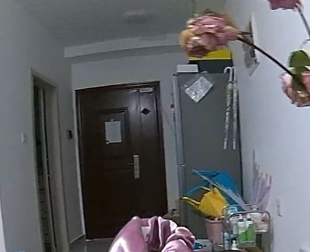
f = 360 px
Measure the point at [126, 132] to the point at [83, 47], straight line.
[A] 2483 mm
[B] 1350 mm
[B] 1350 mm
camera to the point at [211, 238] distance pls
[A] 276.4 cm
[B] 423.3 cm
[A] 276.4 cm
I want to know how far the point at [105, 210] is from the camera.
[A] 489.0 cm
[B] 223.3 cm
[A] 489.0 cm
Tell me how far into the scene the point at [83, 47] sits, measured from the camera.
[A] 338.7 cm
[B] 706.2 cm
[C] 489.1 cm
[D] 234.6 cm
[C] 489.1 cm
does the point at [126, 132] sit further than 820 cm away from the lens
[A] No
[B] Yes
[A] No
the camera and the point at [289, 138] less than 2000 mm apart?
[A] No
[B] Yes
[B] Yes
